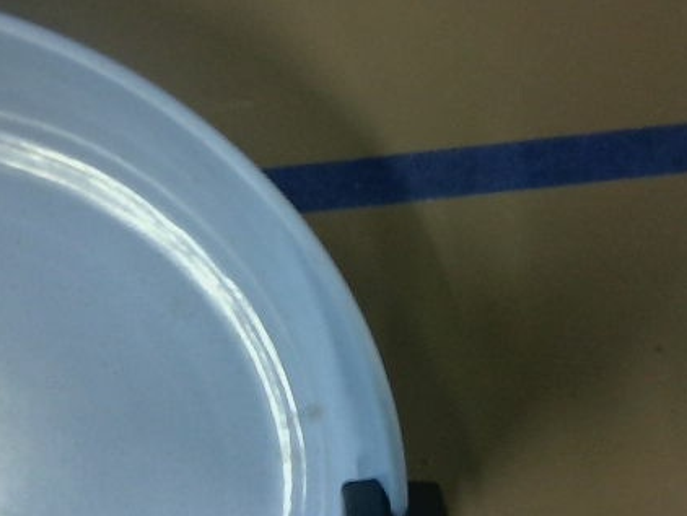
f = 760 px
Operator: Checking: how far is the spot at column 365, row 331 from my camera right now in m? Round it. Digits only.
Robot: 0.15
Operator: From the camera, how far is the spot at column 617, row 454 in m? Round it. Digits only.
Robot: 0.17
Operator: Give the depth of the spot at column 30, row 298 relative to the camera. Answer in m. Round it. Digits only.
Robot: 0.16
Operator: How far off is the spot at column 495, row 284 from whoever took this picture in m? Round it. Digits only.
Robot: 0.16
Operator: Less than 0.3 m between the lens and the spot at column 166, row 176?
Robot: yep
